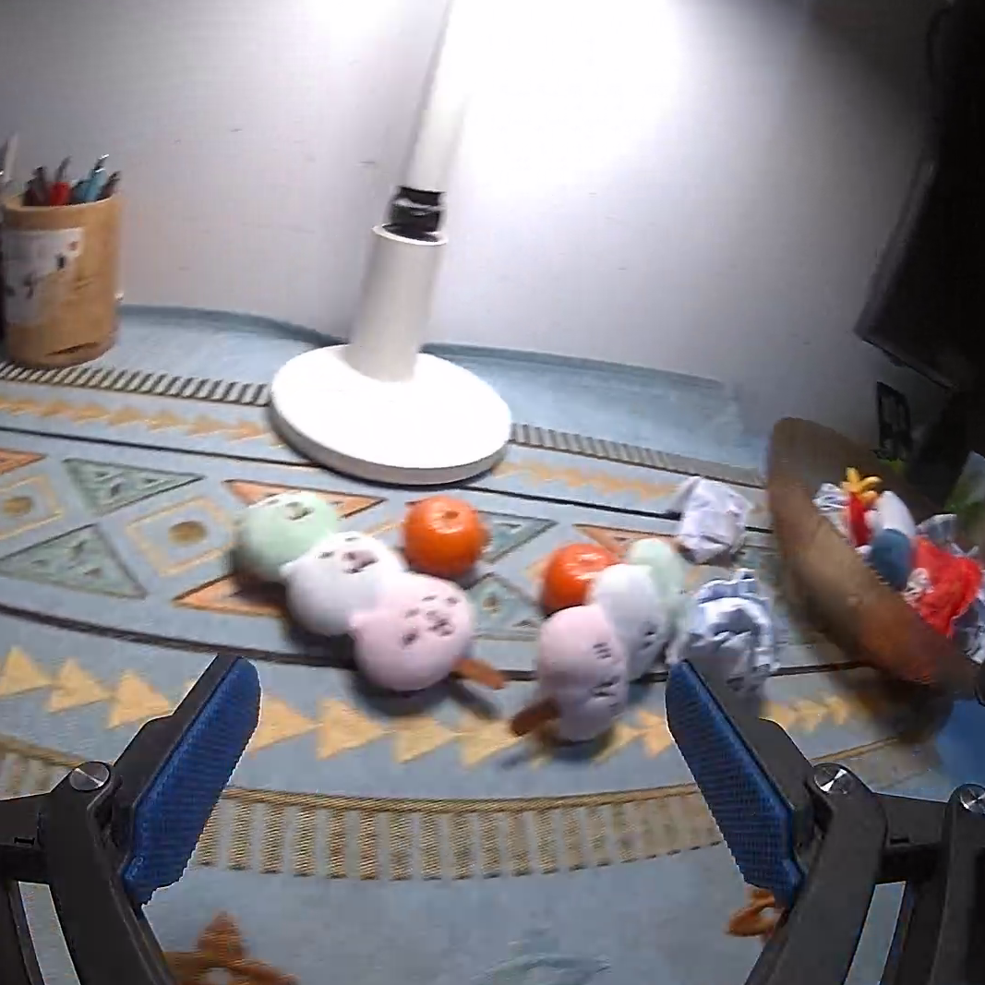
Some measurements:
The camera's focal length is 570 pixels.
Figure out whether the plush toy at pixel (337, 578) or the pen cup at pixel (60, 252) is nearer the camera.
the plush toy
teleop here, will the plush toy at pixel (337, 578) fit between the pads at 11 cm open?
yes
